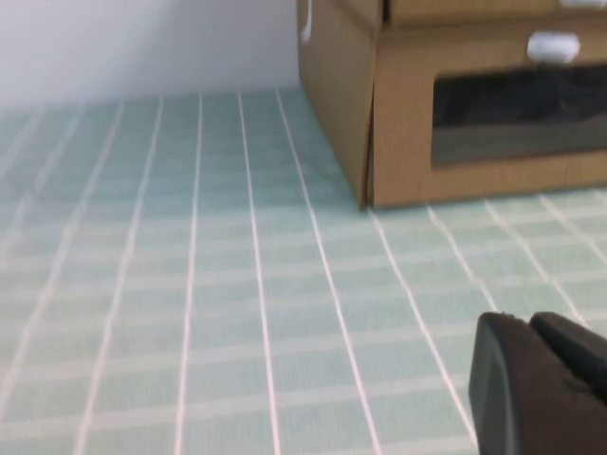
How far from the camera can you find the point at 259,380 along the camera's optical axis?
0.315 m

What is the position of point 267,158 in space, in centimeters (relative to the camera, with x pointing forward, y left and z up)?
(56.1, 3.6, 7.3)

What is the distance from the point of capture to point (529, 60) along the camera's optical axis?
0.421 meters

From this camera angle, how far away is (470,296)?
371 millimetres

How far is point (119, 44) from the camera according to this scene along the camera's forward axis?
2.250 feet

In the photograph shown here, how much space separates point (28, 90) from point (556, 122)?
58.2 cm

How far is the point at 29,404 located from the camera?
1.010ft

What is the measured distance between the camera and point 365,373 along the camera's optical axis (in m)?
0.317

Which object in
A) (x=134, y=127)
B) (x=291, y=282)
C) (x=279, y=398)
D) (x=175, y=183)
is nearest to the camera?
(x=279, y=398)

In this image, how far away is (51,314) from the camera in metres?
0.371

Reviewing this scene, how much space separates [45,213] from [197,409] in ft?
0.879

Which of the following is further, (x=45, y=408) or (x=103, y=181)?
(x=103, y=181)

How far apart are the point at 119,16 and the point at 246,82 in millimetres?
164

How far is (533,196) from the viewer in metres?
0.476

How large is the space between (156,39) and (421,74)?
1.311 feet

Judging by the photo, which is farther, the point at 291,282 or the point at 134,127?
the point at 134,127

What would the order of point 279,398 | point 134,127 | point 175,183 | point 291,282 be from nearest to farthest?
1. point 279,398
2. point 291,282
3. point 175,183
4. point 134,127

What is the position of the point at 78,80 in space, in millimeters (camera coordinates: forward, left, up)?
(697, 272, 184)

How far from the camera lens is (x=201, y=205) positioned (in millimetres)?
487

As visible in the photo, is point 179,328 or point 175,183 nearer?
point 179,328

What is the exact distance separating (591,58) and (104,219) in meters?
0.395

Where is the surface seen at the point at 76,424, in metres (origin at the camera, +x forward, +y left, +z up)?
(0.295, 0.116, -0.097)

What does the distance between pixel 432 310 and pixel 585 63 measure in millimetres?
228
